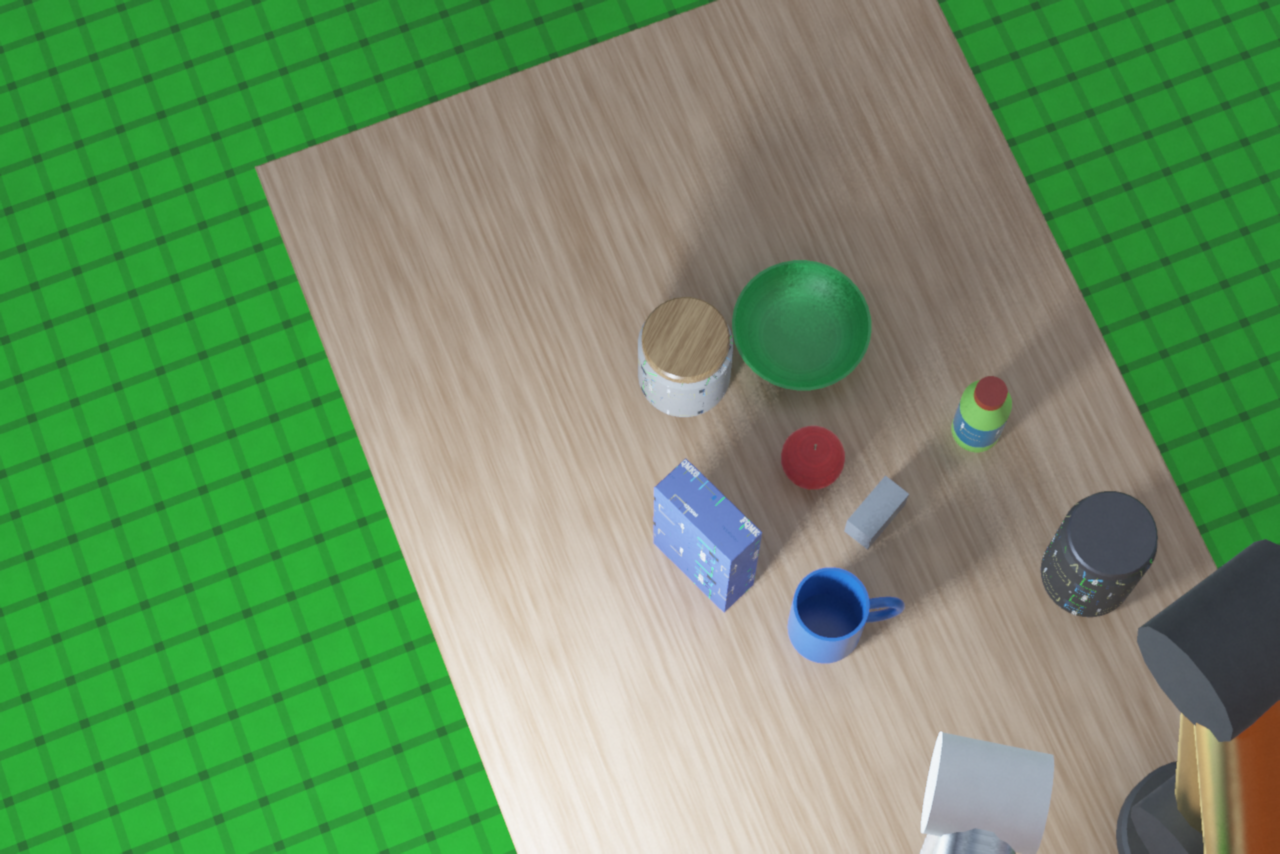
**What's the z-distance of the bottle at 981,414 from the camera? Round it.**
224 cm

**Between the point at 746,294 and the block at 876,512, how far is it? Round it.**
25 cm

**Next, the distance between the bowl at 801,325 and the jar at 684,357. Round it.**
17 cm

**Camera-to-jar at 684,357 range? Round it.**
224 cm

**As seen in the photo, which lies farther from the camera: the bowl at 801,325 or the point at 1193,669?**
the bowl at 801,325

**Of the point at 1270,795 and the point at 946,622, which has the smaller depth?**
the point at 1270,795

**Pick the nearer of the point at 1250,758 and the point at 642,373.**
the point at 1250,758

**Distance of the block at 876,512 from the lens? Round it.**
226 cm

